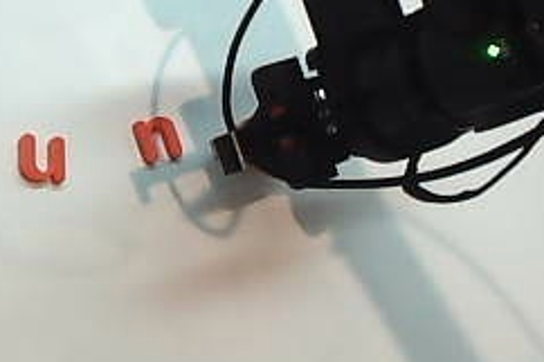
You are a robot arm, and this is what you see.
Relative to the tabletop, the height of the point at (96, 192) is 0 mm.
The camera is 446 mm above the tabletop.
